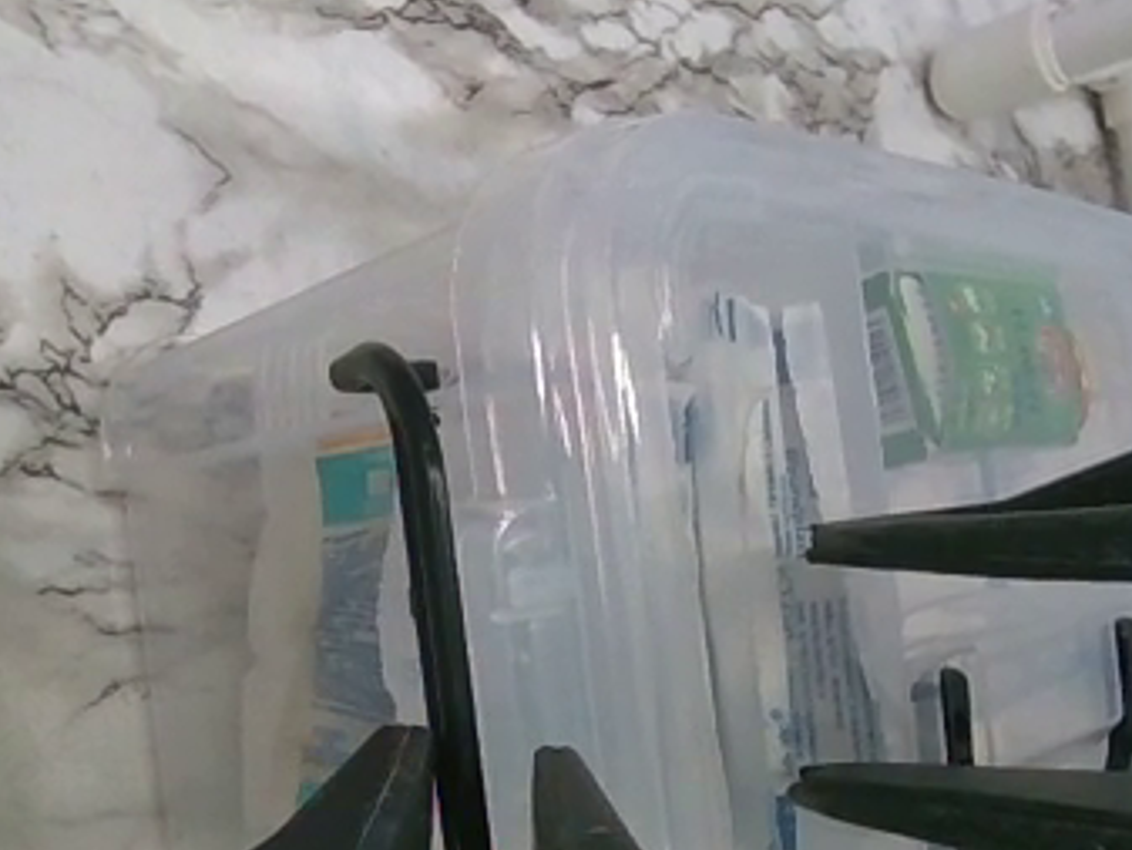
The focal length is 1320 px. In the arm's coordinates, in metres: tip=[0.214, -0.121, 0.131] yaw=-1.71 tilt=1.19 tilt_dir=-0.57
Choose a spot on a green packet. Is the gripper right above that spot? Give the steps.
Green packet: pixel (975, 361)
Spot straight below the gripper: (2, 779)
Gap right in the image ≈ 0.120 m
Gap up in the image ≈ 0.075 m
Image right, in the arm's axes = (cos(yaw), sin(yaw)) = (cos(-1.71), sin(-1.71)) = (-0.139, -0.990)
Image up, in the arm's axes = (-sin(yaw), cos(yaw)) = (0.990, -0.139)
Move = gap right * image right + gap up * image up = 0.120 * (-0.139, -0.990) + 0.075 * (0.990, -0.139) = (0.058, -0.129) m
New position = tip + move = (0.214, -0.121) + (0.058, -0.129) = (0.272, -0.250) m
Length of the move = sqrt(0.058^2 + (-0.129)^2) = 0.141 m
Lined up (within 0.02 m)? 0.141 >= 0.02, so no
